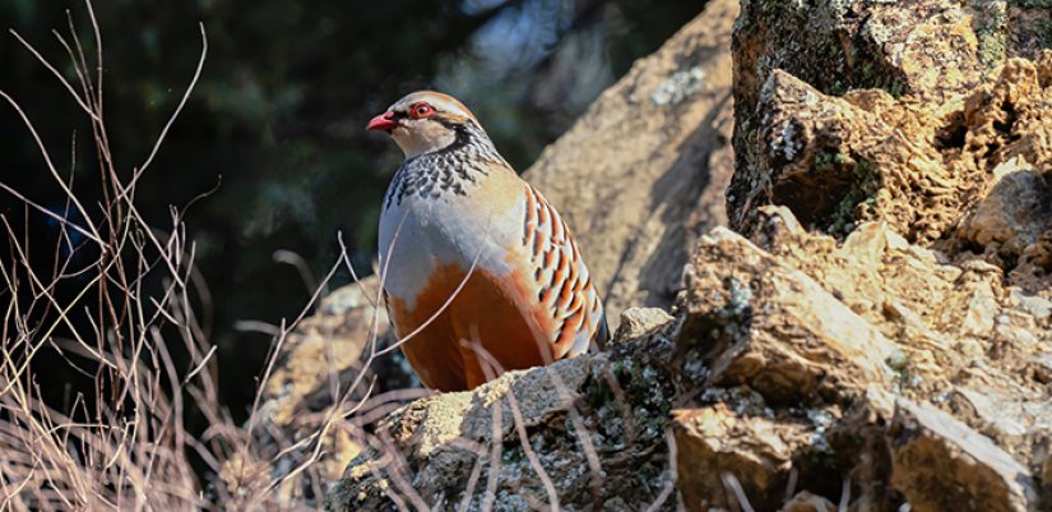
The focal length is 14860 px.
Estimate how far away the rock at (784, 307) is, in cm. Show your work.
Endpoints: (684, 274), (893, 387)
True size ≈ 10.8 cm
Size in the image = √((893 − 684)² + (387 − 274)²) = 238 px
Depth = focal length × true size ÷ size in the image = 14860 × 10.8 ÷ 238 = 674.3 cm
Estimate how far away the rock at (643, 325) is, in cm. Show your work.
Endpoints: (613, 340), (668, 312)
True size ≈ 3.1 cm
Size in the image = √((668 − 613)² + (340 − 312)²) = 62 px
Depth = focal length × true size ÷ size in the image = 14860 × 3.1 ÷ 62 = 743.0 cm
